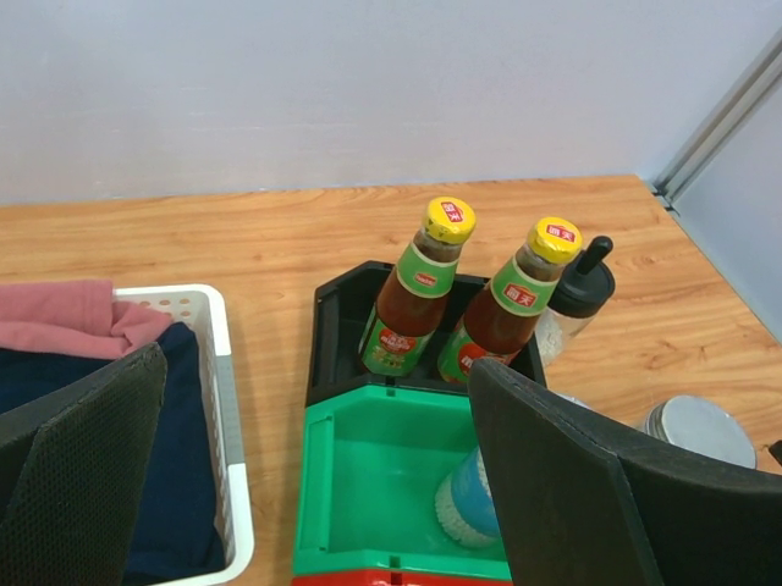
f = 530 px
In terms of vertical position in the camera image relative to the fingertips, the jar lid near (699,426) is further down.
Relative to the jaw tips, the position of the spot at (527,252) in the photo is higher.
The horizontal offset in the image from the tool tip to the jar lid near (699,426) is 22.5 centimetres to the right.
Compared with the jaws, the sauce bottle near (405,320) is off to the right.
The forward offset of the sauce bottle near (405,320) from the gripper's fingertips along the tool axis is 15.9 centimetres.
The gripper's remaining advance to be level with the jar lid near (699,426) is 6.4 centimetres.
